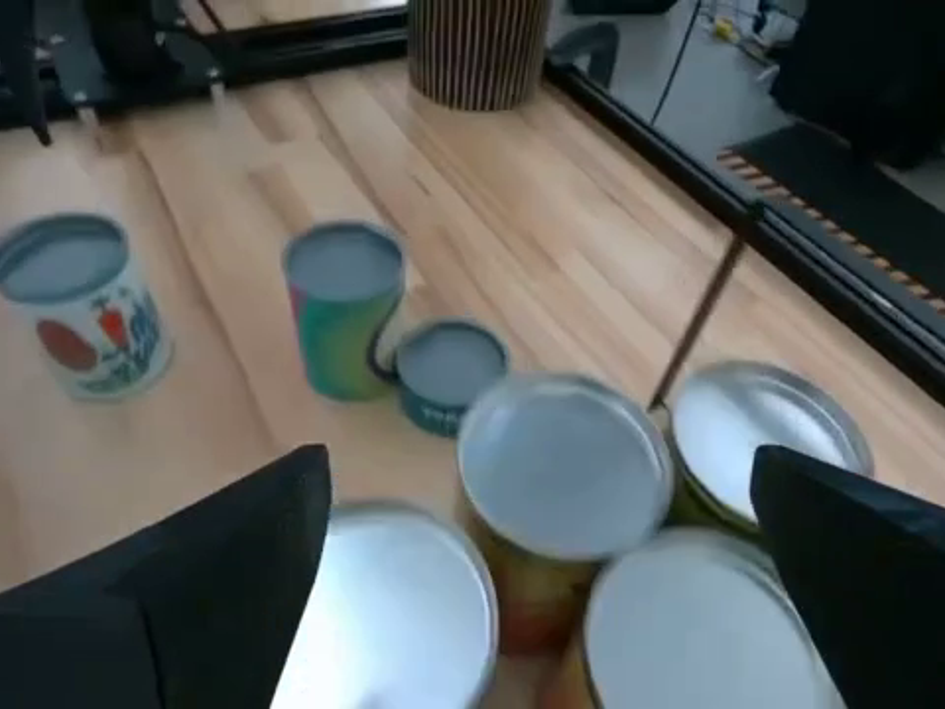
the silver-topped can at (60, 266) distance from fingertips	12.5in
side shift to align with the round grey lid at (747, 406)	right by 3.1in
measured depth of the teal can at (345, 257)	13.8in
the teal can at (345, 257) left or right of hand	left
TCP to the round grey lid at (747, 406) along tool axis	4.2in
